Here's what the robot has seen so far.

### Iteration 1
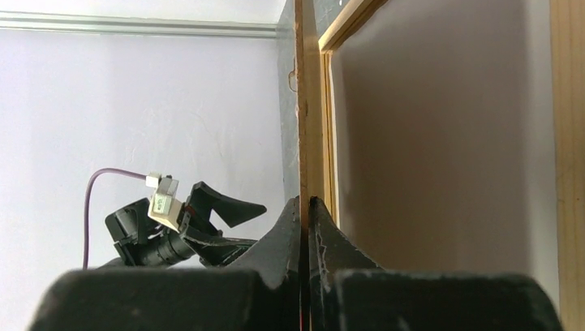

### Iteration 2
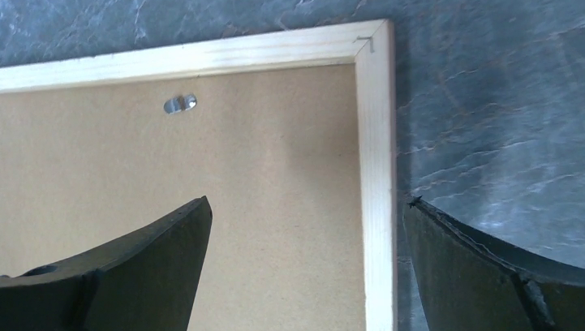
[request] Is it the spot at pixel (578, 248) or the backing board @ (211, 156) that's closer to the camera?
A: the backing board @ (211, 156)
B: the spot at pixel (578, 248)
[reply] B
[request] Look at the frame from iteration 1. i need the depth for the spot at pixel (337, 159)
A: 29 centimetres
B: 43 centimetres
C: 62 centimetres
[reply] B
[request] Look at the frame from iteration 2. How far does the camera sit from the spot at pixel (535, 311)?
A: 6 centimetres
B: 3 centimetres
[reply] A
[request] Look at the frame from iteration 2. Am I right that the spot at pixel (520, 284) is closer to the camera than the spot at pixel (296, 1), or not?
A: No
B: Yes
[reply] B
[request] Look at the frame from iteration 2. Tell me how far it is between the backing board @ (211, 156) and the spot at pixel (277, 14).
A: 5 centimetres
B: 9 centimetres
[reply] B
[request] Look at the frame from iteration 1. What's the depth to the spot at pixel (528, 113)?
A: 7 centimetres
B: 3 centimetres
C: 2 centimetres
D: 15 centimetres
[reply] D
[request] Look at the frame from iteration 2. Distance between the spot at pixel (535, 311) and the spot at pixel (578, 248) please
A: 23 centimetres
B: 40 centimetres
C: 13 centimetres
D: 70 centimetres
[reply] C
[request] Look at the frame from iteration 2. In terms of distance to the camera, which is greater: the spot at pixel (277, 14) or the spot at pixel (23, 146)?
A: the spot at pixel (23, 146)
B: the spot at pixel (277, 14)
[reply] A
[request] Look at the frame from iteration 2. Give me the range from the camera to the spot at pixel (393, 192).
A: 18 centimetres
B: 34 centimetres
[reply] A
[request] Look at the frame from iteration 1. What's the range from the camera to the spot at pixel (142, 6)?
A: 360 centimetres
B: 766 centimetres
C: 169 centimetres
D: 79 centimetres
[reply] D
